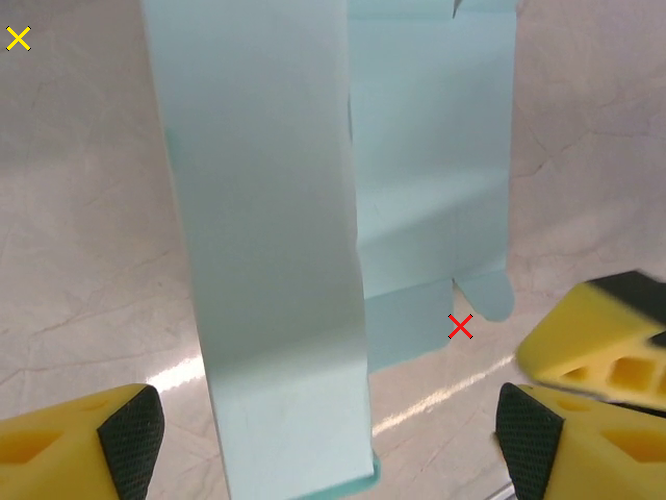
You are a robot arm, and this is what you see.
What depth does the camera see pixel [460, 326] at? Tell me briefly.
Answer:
The camera is 25.7 cm from pixel [460, 326].
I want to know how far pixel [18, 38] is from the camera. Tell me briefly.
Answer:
Maybe 14.2 cm.
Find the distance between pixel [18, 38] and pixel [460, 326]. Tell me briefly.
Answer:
They're about 25.5 cm apart.
